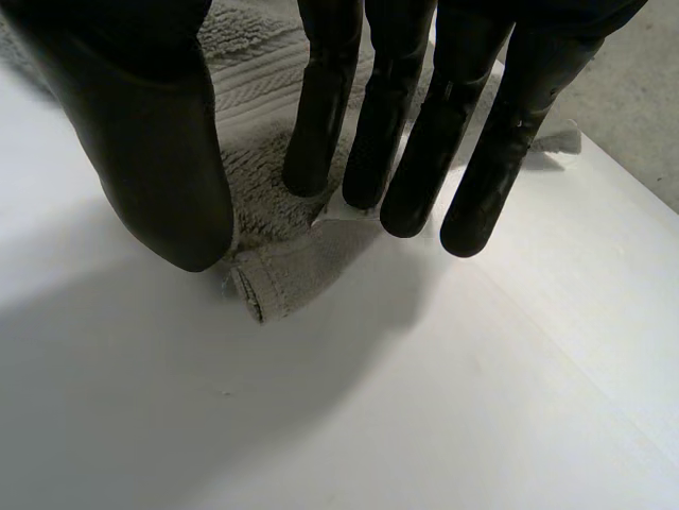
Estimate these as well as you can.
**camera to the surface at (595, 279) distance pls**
about 250 millimeters

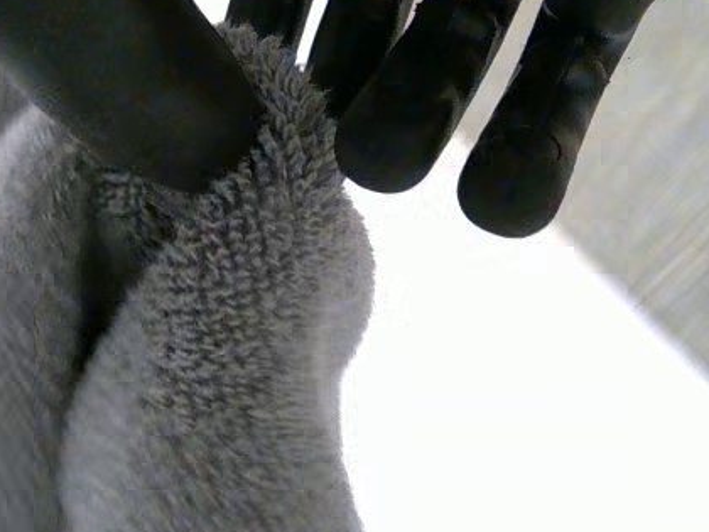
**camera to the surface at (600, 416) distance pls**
about 502 millimeters

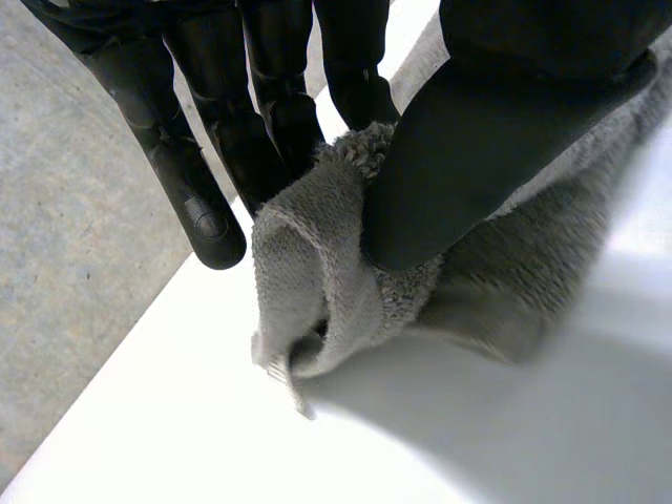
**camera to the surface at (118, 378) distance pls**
about 511 millimeters

